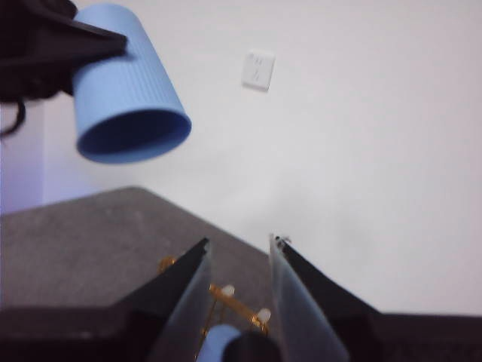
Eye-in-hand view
Along the gripper's pointing direction, would the racked cup located at (215, 342) lie beyond a 41 cm advance?
Answer: no
Tell me how to nudge the arm so it's aiming right at the racked cup located at (215, 342).
Answer: 4.5 cm left; 32.3 cm down
